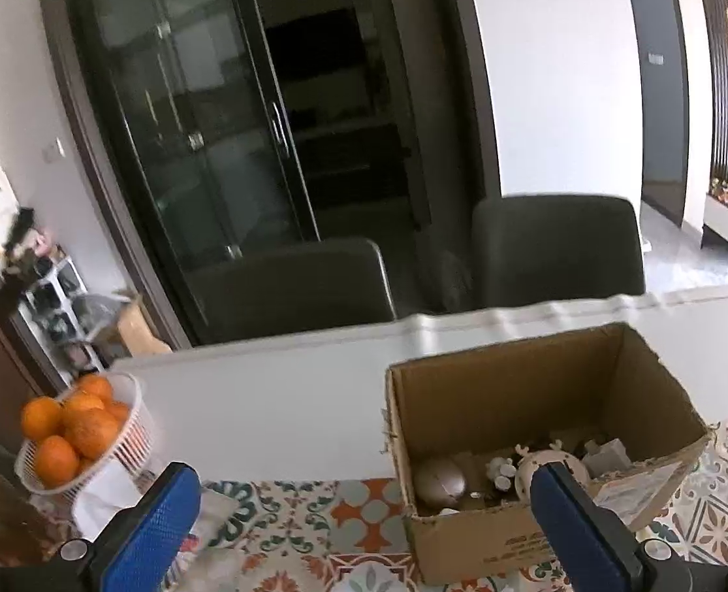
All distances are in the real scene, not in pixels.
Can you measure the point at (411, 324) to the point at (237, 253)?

1.238m

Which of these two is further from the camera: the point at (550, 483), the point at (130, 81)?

The point at (130, 81)

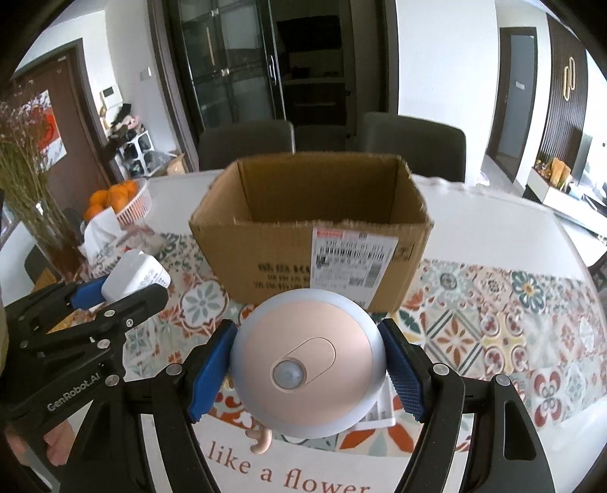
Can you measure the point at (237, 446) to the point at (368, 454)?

0.144m

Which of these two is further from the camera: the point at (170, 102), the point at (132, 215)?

The point at (170, 102)

